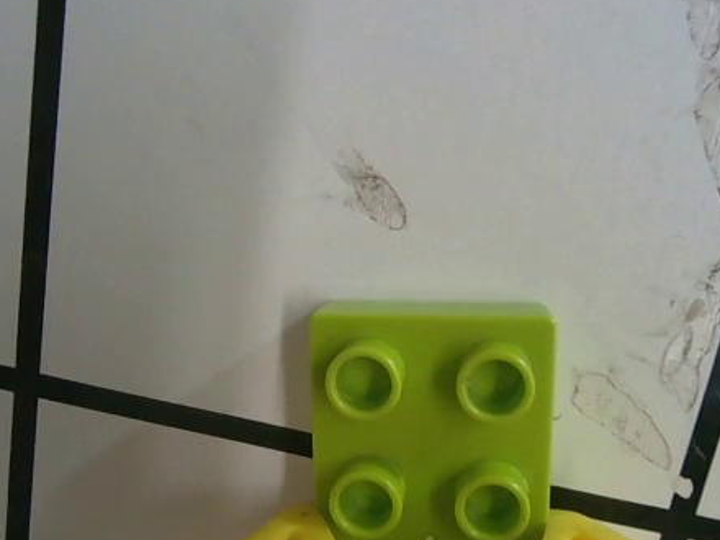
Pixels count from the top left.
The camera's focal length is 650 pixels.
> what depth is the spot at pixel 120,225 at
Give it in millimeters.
It's about 96 millimeters away.
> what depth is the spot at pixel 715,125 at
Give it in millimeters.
It's about 81 millimeters away.
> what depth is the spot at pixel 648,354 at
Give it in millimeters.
It's about 85 millimeters away.
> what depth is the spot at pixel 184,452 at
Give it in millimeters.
It's about 99 millimeters away.
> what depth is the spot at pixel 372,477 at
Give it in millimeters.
It's about 79 millimeters away.
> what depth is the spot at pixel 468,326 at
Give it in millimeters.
It's about 79 millimeters away.
